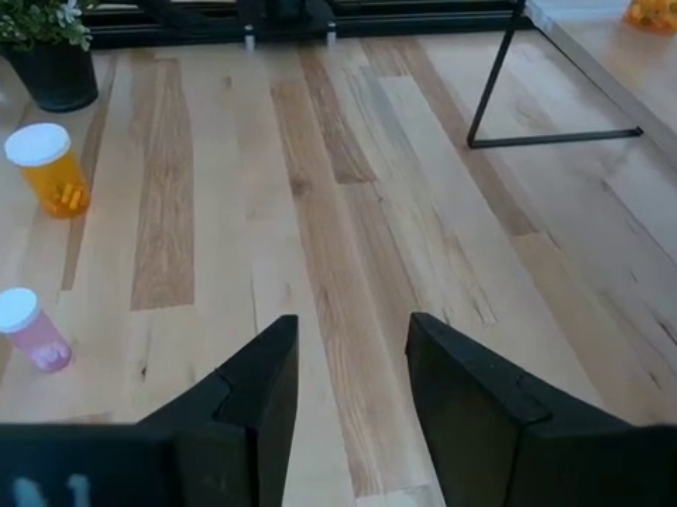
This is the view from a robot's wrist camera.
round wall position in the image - No round wall in this image.
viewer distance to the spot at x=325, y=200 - 40.8 cm.
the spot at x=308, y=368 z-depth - 30.3 cm.
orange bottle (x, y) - x=48, y=169
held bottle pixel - Not visible.
